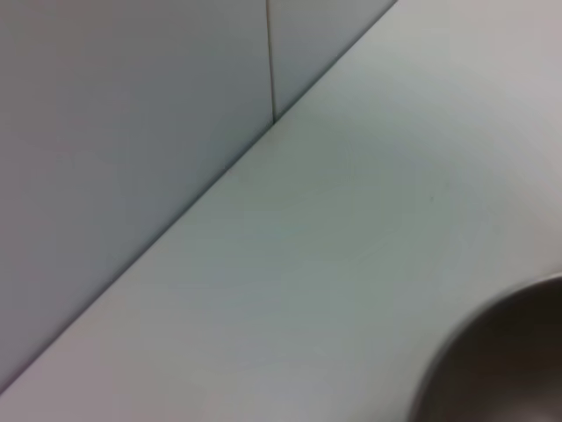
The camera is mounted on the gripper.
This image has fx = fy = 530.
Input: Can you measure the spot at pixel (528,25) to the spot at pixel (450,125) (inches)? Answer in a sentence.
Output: Between the spot at pixel (528,25) and the spot at pixel (450,125), the distance is 5.8 in.
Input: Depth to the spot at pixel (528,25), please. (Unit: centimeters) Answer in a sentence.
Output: The distance between the lens and the spot at pixel (528,25) is 48.3 cm.
